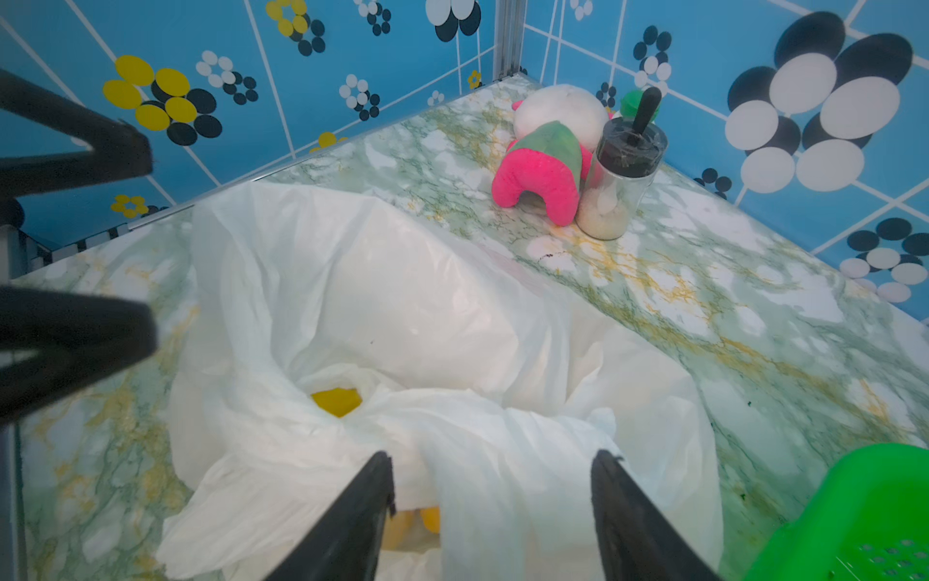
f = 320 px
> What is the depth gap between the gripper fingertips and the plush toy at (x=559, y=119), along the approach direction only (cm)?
Approximately 37.2 cm
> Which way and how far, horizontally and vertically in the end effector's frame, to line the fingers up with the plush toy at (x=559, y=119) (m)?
0.089 m to the right; 0.074 m up
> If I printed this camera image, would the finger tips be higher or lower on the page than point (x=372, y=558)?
Higher
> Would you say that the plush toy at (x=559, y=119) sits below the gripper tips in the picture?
No
